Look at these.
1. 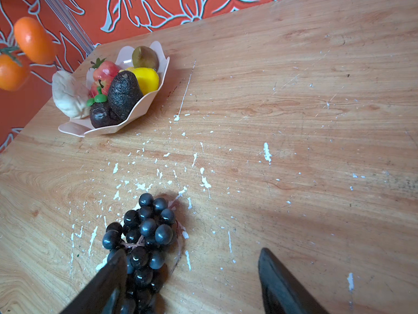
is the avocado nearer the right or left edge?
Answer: Left
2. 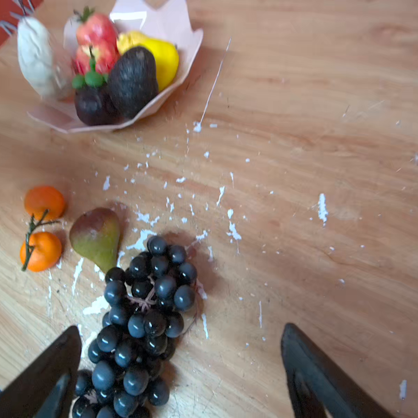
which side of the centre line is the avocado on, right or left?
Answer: Left
